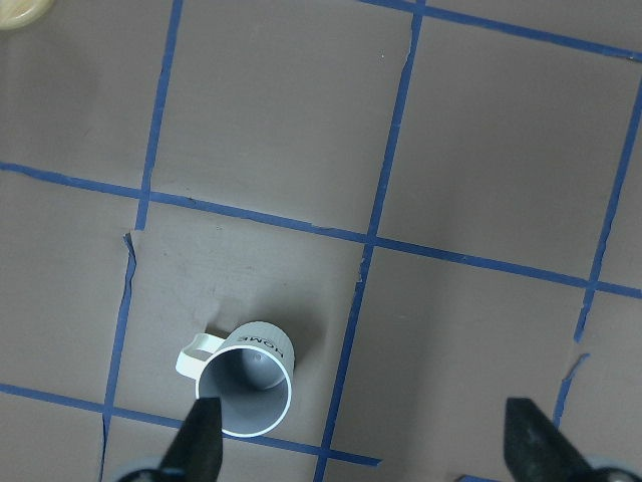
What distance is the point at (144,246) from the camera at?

The camera is 49.5 cm from the point at (144,246).

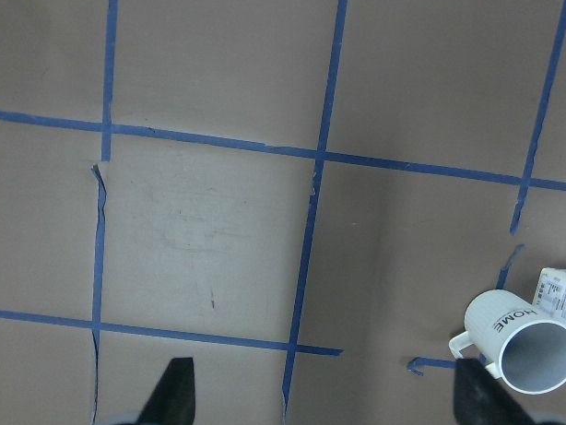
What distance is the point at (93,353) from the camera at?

The camera is 53.2 cm from the point at (93,353).

